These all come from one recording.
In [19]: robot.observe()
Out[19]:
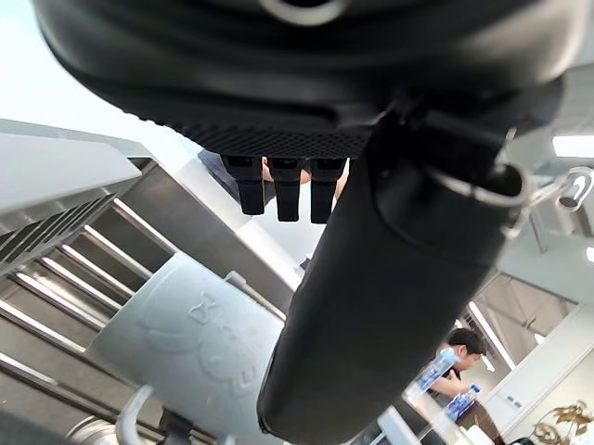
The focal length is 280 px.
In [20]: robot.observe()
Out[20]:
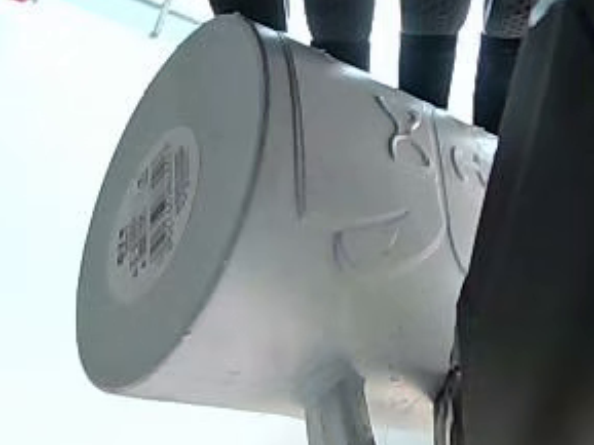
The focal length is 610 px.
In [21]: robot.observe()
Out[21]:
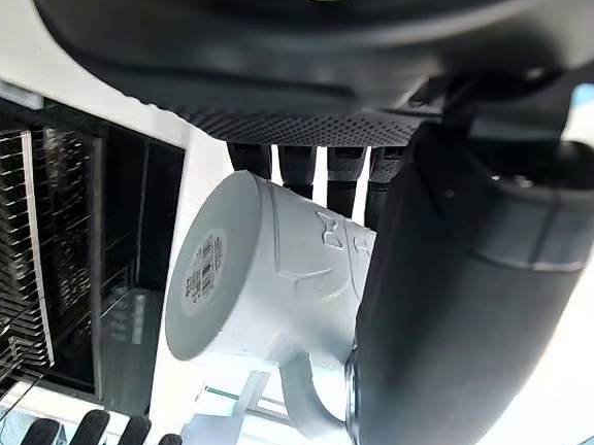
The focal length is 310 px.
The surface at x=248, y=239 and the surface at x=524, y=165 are 68 mm apart.
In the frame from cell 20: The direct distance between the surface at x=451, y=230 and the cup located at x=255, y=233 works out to 31 mm.
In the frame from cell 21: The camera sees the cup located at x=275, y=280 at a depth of 85 mm.
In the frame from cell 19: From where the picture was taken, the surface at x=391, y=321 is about 56 mm away.
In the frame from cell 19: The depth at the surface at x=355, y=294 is 55 mm.
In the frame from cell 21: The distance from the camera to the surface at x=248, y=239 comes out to 91 mm.
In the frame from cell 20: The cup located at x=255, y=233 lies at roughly 83 mm from the camera.
